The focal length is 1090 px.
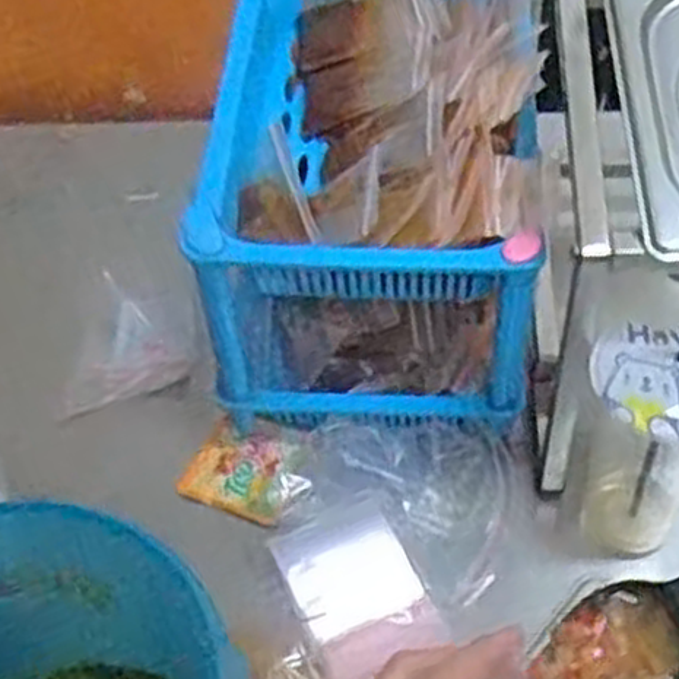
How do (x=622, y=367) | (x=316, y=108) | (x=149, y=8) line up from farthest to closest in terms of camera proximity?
(x=149, y=8) → (x=316, y=108) → (x=622, y=367)

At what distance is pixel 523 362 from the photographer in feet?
2.269

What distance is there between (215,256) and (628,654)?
0.337 metres

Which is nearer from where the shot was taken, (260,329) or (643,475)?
(643,475)

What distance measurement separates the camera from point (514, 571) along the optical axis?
26.50 inches

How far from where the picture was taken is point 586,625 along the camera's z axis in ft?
1.125

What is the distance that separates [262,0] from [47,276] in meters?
0.255

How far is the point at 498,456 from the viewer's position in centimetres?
69.5

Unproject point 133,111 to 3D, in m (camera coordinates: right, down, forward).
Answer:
(-0.400, -0.443, 2.165)

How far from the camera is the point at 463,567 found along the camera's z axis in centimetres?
66.1

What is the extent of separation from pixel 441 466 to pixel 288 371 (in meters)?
0.135

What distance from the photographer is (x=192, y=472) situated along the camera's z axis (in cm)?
73.0

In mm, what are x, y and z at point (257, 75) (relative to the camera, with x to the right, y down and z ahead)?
(-54, -175, 732)

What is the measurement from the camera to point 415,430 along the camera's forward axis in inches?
27.78

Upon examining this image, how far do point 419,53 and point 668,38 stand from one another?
0.198m

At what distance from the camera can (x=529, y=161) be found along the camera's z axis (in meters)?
0.625

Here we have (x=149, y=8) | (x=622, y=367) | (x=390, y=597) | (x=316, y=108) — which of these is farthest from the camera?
(x=149, y=8)

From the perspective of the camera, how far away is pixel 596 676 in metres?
0.334

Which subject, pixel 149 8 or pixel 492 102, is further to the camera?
pixel 149 8

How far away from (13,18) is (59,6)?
90mm

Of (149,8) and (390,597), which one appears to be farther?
(149,8)

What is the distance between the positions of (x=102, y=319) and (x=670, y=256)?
428mm

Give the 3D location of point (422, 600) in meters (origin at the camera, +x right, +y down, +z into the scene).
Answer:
(0.050, 0.156, 0.642)
